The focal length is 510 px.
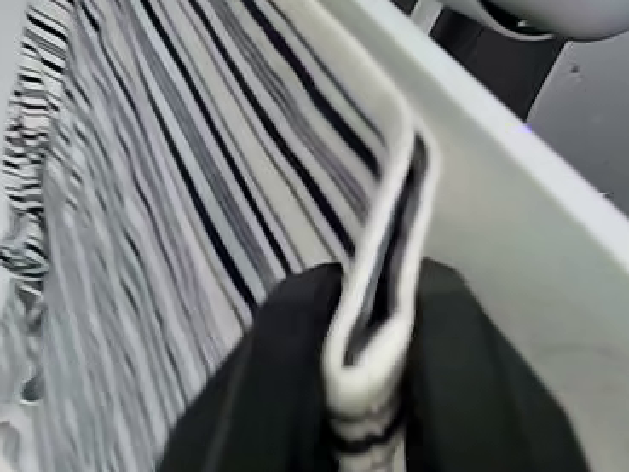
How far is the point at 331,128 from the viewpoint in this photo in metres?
0.108

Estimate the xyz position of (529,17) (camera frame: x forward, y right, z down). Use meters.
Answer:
(0.122, 0.050, -0.051)

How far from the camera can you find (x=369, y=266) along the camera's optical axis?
76 millimetres

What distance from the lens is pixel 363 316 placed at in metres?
0.071

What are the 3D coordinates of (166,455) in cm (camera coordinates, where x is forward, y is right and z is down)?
(6.0, -1.7, 2.6)

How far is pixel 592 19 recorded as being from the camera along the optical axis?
0.130 metres

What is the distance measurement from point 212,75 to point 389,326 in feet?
0.322

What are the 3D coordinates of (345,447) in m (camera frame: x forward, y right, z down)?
(0.066, 0.004, 0.028)

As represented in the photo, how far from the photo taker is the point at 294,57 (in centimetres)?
11.6

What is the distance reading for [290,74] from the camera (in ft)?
0.382

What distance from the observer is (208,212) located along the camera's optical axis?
142 mm

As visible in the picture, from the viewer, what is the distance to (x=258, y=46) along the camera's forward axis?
124 mm

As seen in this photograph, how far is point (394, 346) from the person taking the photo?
6.7cm

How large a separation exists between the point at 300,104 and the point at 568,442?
8.3 cm
